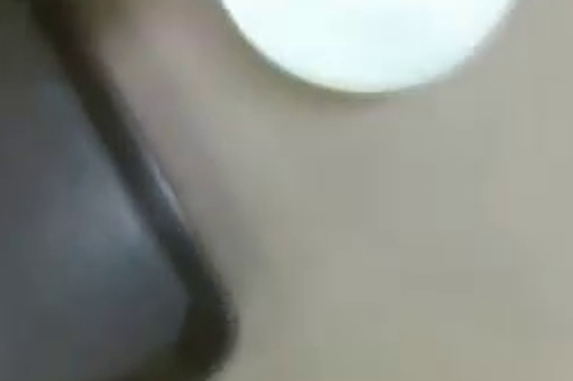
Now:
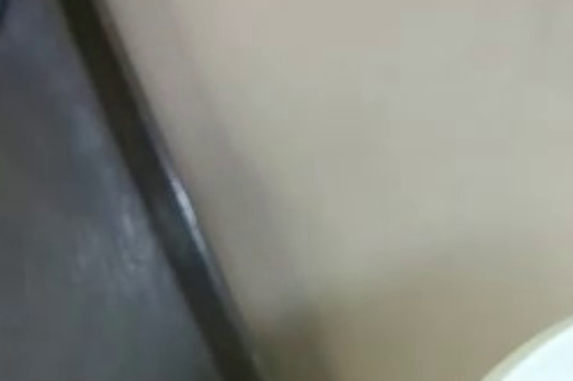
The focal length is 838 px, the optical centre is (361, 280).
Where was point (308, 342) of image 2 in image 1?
[211, 174]
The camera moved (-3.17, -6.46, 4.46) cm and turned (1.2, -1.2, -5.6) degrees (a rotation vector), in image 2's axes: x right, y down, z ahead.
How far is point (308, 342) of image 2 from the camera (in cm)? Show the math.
Match in image 1: (211, 174)
Lens distortion: small
Without the rotation = (211, 174) rotated by (-1.2, 1.2, 5.6) degrees = (240, 179)
Disparity in y = 179 - 342 = -163 px
Pixels from centre = 179 - 280 = -101 px
Depth = (focal length * move down - pixels from centre * move ahead) / disparity = (838 * (-6.46) - (-101) * 4.46) / (-163) = (-5413.48 - (-450.46)) / (-163) = -4963.02 / (-163) = 30.4 cm
